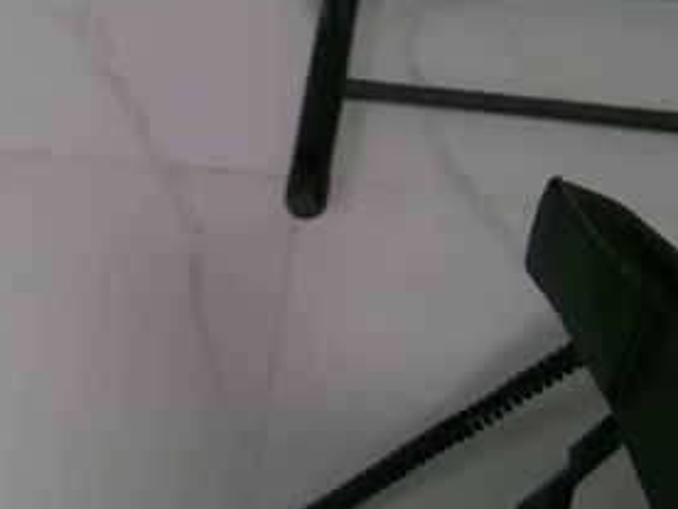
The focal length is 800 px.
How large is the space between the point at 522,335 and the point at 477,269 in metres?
0.07

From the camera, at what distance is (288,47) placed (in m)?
0.85

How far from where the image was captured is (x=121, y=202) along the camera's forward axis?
2.620 ft

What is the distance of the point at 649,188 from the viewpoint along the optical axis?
81.5cm

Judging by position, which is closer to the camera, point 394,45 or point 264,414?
point 264,414

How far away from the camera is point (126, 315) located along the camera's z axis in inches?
30.07

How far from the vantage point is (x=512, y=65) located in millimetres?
850

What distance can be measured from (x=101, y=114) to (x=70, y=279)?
186 mm

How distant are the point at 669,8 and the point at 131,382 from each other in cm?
64.8

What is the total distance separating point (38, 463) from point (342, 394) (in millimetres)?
293

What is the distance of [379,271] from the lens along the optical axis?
0.78 m

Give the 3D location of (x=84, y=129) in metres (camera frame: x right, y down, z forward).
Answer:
(-0.272, -0.134, 0.822)

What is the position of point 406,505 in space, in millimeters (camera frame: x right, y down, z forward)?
(54, 217, 724)

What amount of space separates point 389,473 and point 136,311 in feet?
0.91

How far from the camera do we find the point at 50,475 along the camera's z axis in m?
0.72

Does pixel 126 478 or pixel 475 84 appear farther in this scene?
pixel 475 84

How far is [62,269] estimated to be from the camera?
77.6 cm

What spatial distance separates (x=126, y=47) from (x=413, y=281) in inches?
15.71

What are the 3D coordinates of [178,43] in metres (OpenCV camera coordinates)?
(-0.176, -0.231, 0.854)

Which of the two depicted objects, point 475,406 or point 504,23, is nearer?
point 475,406

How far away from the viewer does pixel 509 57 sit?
85.3 cm
